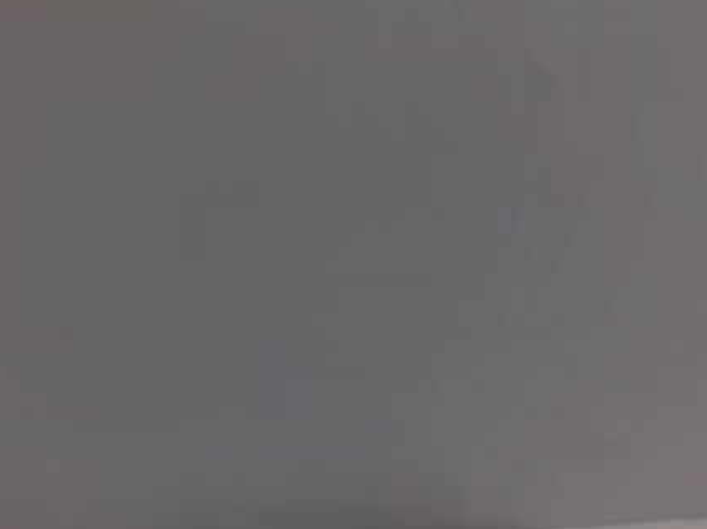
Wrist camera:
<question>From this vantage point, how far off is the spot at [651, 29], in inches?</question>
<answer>roughly 11.1 inches</answer>
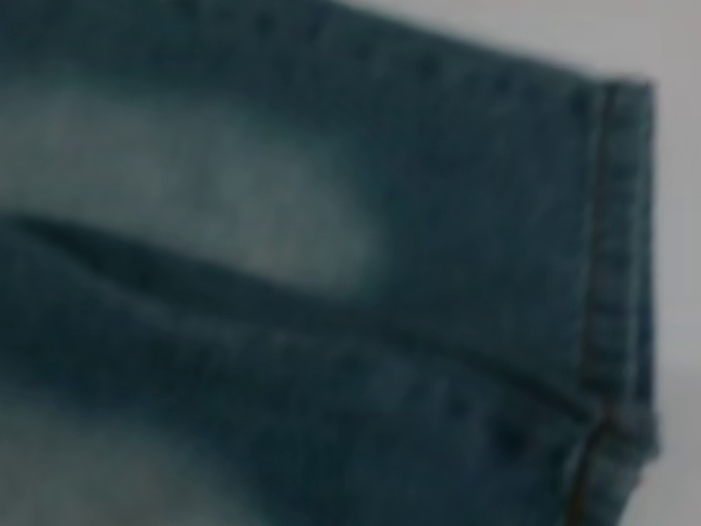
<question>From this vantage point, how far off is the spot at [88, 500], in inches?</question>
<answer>roughly 10.3 inches</answer>
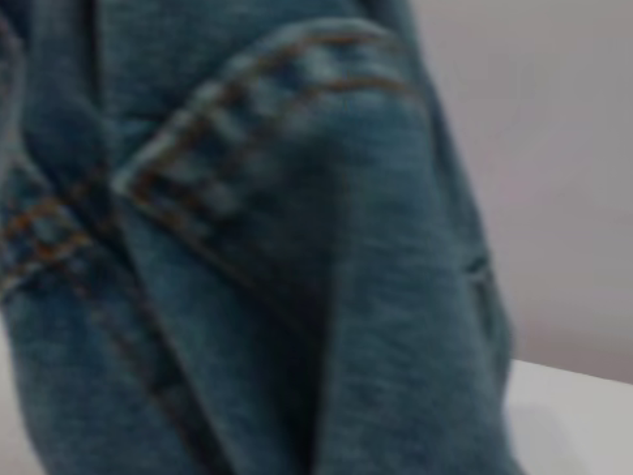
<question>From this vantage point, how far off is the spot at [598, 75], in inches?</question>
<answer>roughly 13.1 inches</answer>
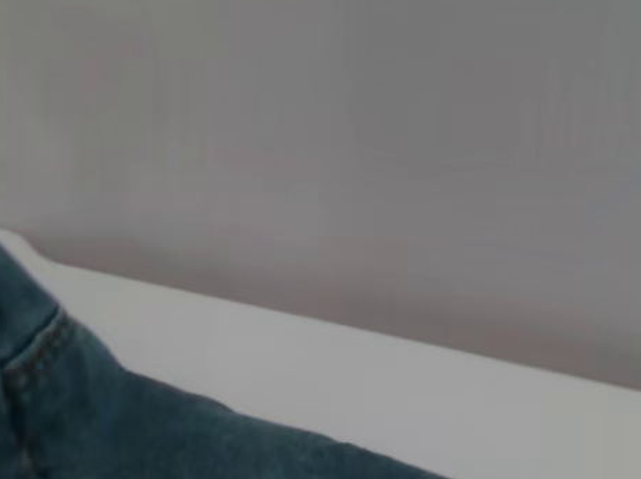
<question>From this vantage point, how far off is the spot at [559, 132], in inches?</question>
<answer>roughly 13.4 inches</answer>
